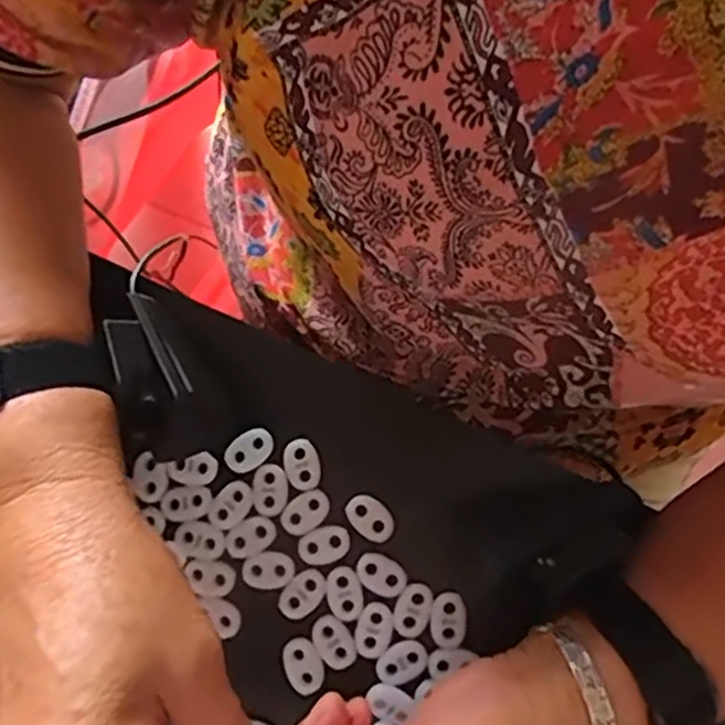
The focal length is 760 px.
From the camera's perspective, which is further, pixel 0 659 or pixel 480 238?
pixel 480 238

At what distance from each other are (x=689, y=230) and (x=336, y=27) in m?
0.126

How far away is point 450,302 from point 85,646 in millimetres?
175

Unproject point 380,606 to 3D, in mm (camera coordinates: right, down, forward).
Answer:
(8, 106, 334)

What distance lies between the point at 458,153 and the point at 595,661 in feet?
0.580

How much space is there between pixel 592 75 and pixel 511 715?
0.658ft

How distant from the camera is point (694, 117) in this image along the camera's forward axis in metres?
0.211

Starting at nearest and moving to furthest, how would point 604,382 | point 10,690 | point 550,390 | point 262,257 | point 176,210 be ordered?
point 10,690
point 604,382
point 550,390
point 262,257
point 176,210

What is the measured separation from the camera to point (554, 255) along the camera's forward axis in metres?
0.255

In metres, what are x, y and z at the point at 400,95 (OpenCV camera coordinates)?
(0.012, -0.084, 0.236)

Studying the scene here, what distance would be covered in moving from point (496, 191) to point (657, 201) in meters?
0.050

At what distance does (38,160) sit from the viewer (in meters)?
0.314

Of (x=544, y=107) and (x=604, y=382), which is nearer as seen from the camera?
(x=544, y=107)

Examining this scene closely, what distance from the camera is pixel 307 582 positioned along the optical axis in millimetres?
337

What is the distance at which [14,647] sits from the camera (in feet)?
0.721

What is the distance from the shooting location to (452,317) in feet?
1.047

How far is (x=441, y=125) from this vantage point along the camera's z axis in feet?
0.785

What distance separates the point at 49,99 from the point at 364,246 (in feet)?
0.522

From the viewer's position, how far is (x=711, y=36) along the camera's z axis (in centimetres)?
19.9

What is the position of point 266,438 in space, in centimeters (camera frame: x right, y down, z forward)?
(-4.3, 3.4, 34.8)

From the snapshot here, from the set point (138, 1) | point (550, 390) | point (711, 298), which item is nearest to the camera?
point (711, 298)

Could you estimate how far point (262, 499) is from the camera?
343 mm
